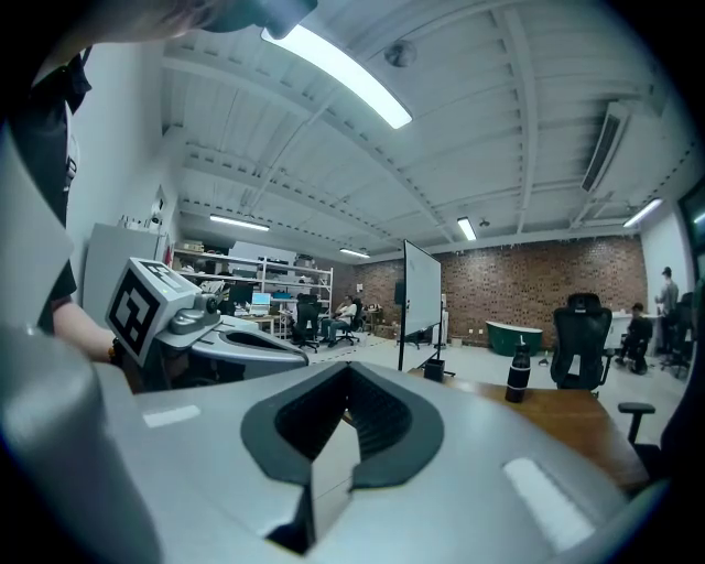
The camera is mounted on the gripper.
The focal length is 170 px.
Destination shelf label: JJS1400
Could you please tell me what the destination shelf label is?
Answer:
The destination shelf label is JJS1400.
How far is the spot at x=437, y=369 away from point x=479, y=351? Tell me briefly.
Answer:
3.58 m or so.
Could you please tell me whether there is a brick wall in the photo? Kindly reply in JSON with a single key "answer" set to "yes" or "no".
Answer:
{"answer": "yes"}
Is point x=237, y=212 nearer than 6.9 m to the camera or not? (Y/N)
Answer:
Y.
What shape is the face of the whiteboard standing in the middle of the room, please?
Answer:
The face of the whiteboard is rectangular.
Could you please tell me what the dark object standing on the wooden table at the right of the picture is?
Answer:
It is a dark drink bottle.
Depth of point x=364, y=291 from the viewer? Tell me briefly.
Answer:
Its depth is about 5.89 m.
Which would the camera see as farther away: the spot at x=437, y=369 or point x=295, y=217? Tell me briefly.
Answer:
That would be point x=295, y=217.
